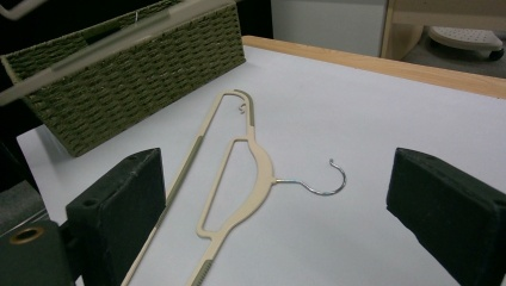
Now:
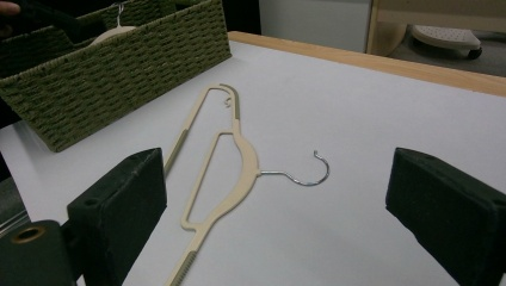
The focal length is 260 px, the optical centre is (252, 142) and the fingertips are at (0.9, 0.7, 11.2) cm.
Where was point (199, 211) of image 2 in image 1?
[215, 219]
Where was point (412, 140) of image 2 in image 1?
[429, 147]
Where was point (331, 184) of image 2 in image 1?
[347, 193]
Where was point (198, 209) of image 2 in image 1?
[213, 217]
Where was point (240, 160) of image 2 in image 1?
[255, 168]
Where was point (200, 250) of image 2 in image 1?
[216, 258]
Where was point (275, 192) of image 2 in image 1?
[290, 201]
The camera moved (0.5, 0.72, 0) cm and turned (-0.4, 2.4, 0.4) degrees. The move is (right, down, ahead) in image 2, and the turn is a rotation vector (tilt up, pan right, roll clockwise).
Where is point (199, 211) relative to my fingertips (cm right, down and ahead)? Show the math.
Same point in image 1: (215, 219)
Lens distortion: small
With the camera's turn undone = (215, 219) rotated by (0.4, -2.4, -0.4) degrees = (204, 218)
Parallax in y = 218 − 211 = 7 px, too small to triangulate
Depth ≈ 27.3 cm
Right of the camera = (x − centre x) × depth ÷ focal length = (199 − 252) × 27.3 ÷ 260 = -5.6 cm
Down from the camera = (y − centre y) × depth ÷ focal length = (211 − 142) × 27.3 ÷ 260 = 7.2 cm
Offset = (right, down, depth) − fingertips = (-5.6, 7.2, 27.3) − (0.9, 0.7, 11.2) = (-6.5, 6.5, 16.1) cm
Is that point where the fingertips would close? no
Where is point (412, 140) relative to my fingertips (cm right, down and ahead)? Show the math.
Same point in image 1: (429, 147)
Lens distortion: small
With the camera's turn undone = (429, 147) rotated by (0.4, -2.4, -0.4) degrees = (414, 144)
Parallax in y = 144 − 140 = 4 px, too small to triangulate
Depth ≈ 30.4 cm
Right of the camera = (x − centre x) × depth ÷ focal length = (412 − 252) × 30.4 ÷ 260 = 18.7 cm
Down from the camera = (y − centre y) × depth ÷ focal length = (140 − 142) × 30.4 ÷ 260 = -0.2 cm
Offset = (right, down, depth) − fingertips = (18.7, -0.2, 30.4) − (0.9, 0.7, 11.2) = (17.8, -0.9, 19.2) cm
Is that point where the fingertips would close? no
